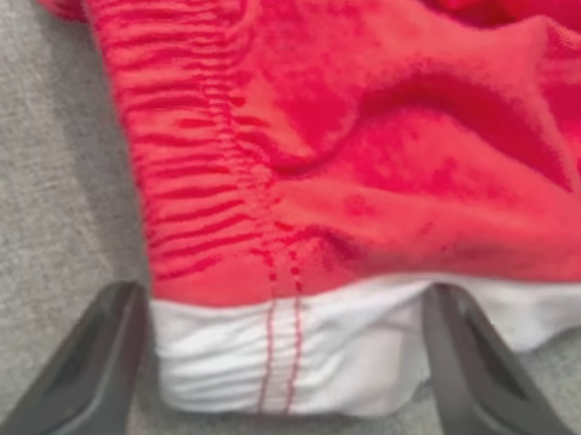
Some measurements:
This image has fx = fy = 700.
i need the depth for point (129,104)
Measure in inches. No need to be exact.
=> 4 inches
Is point (193,77) out past 2.2 inches from the camera? (yes/no)
=> yes
Is point (216,26) more than 2 inches from where the picture was taken? (yes/no)
=> yes
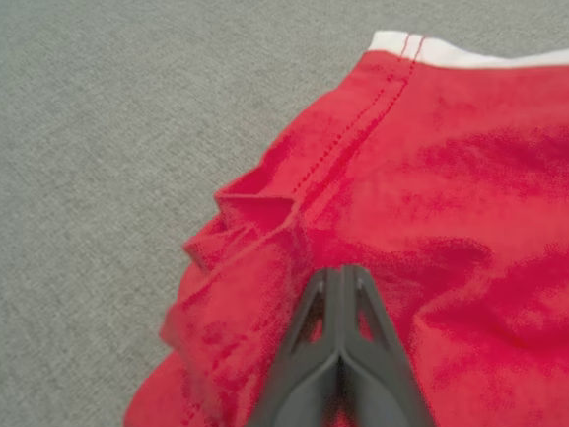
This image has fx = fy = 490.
i need the depth for point (10,102)
Measure in inches. No need to be exact.
=> 9 inches
Is point (283,426) out past 1 inch from the camera? (yes/no)
=> yes
Is point (165,49) more than 16 inches from where the picture was taken? (yes/no)
=> no
